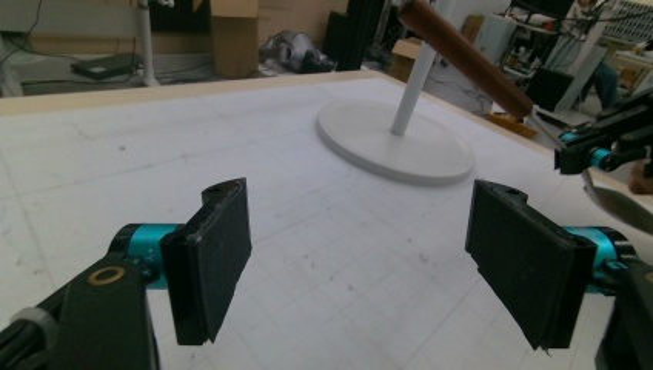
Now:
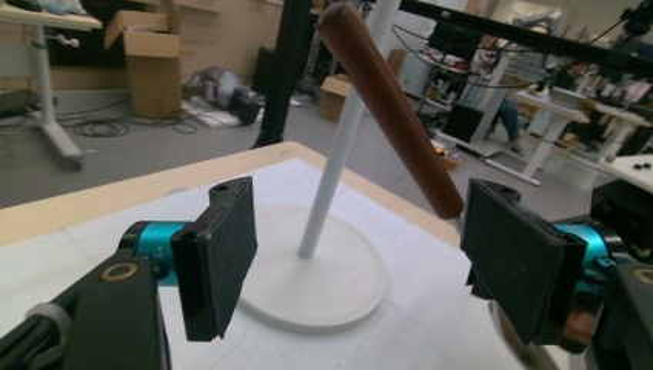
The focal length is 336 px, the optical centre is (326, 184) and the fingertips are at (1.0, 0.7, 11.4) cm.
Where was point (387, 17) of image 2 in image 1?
out of view
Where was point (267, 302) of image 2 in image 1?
[365, 154]
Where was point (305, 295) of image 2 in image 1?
[400, 155]
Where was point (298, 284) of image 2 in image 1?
[392, 149]
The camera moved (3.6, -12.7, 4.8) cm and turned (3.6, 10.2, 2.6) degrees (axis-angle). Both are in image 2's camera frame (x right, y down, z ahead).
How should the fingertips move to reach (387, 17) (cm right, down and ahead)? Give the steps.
In image 1: out of view, so can't triangulate
Depth by eye ≈ 27.7 cm
Right of the camera = (x − centre x) × depth / focal length = (387 − 326) × 27.7 / 336 = 5.0 cm
Down from the camera = (y − centre y) × depth / focal length = (17 − 184) × 27.7 / 336 = -13.8 cm
Offset = (right, down, depth) − fingertips = (5.0, -13.8, 27.7) − (1.0, 0.7, 11.4) = (4.0, -14.5, 16.3) cm
Is that point where the fingertips would close? no
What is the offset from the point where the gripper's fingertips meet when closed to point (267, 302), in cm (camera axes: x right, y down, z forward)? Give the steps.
In image 1: (365, 154)
Lens distortion: small
Corrected for the turn = (365, 154) rotated by (-3.6, -10.2, -2.6) degrees = (304, 175)
Parallax in y = 175 − 302 = -127 px
Pixels from centre = 175 − 184 = -9 px
Depth = (focal length × move down − pixels from centre × move ahead) / parallax = (336 × (-12.7) − (-9) × 4.8) / (-127) = (-4267.2 − (-43.2)) / (-127) = -4224 / (-127) = 33.3 cm
Right of the camera = (x − centre x) × depth / focal length = (267 − 326) × 33.3 / 336 = -5.8 cm
Down from the camera = (y − centre y) × depth / focal length = (302 − 184) × 33.3 / 336 = 11.7 cm
Offset = (right, down, depth) − fingertips = (-5.8, 11.7, 33.3) − (1.0, 0.7, 11.4) = (-6.8, 11.0, 21.9) cm
Is that point where the fingertips would close? no
